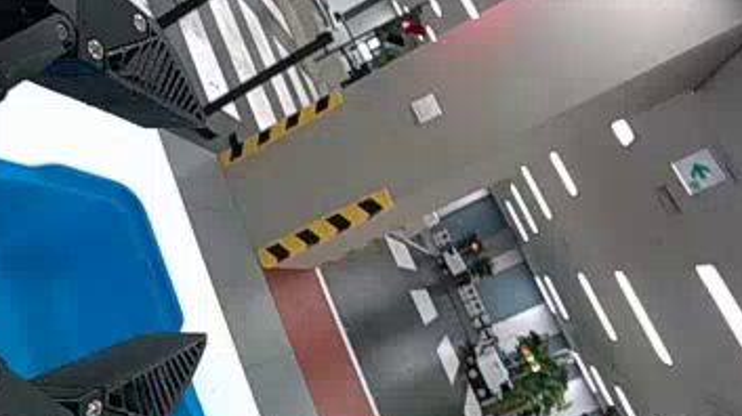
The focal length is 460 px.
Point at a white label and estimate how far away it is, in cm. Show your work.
Location: (701, 173)
Endpoints: (681, 180), (715, 163)
Span in pixels = √((715 - 681)² + (180 - 163)²) = 38 px
Physical span ≈ 22.1 cm
Distance from the camera = focal length · physical span / span in pixels = 460 · 22.1 / 38 = 267.5 cm
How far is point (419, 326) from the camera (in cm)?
646.7
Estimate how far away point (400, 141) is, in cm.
237.1
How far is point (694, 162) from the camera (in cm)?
283.2
